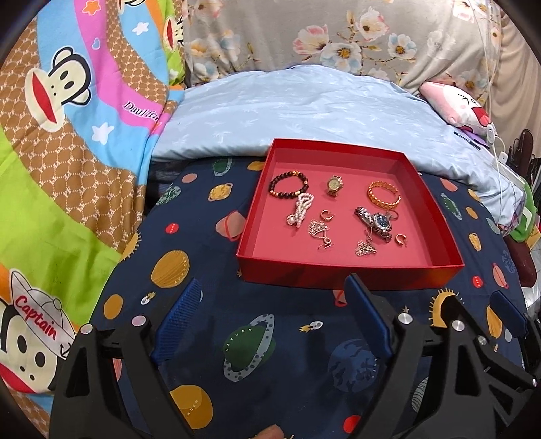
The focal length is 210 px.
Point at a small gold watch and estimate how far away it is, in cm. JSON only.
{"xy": [335, 183], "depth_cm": 28.6}
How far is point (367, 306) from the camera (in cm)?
7.9
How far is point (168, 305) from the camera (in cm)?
7.6
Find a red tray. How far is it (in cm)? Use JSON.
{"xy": [275, 241], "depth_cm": 24.4}
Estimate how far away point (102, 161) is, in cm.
30.2
